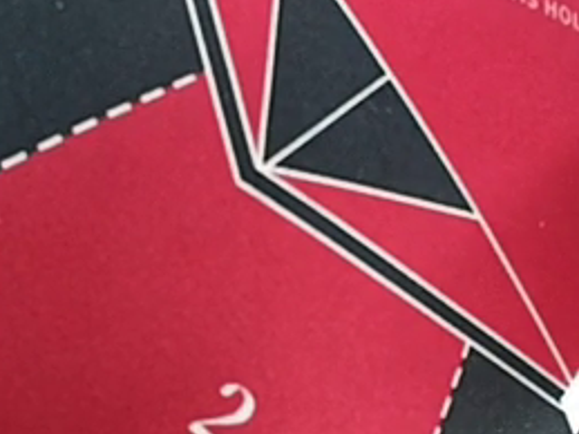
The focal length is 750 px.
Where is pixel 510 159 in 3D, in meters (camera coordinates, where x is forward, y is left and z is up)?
(0.189, -0.057, 0.015)

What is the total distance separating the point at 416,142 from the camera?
6.89 inches

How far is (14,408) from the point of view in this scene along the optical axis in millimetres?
125

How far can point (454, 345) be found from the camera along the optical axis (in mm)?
173

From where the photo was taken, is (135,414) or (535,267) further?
(535,267)

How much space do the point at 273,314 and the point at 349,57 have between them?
0.201 ft

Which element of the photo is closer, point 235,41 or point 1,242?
point 1,242

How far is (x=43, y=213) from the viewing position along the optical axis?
13.3cm

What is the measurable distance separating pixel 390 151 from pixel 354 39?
0.027 meters

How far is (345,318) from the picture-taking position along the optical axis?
16.0 centimetres

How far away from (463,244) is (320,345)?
0.152 ft

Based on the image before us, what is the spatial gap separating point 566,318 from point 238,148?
0.102 meters

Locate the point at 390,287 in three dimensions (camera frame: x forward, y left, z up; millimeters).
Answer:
(166, -22, -15)

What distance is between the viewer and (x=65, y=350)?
13.1 centimetres

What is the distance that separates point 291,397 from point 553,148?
102 mm

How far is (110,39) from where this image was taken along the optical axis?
0.143 metres

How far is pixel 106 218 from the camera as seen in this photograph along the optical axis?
138 millimetres

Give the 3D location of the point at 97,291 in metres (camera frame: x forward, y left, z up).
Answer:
(0.136, 0.036, -0.014)

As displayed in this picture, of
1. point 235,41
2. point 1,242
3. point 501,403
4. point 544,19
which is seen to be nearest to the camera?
point 1,242

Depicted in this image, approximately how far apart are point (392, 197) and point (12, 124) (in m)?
0.084

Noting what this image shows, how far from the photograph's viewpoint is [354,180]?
0.165m

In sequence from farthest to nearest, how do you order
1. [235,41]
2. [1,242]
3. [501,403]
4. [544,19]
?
1. [544,19]
2. [501,403]
3. [235,41]
4. [1,242]
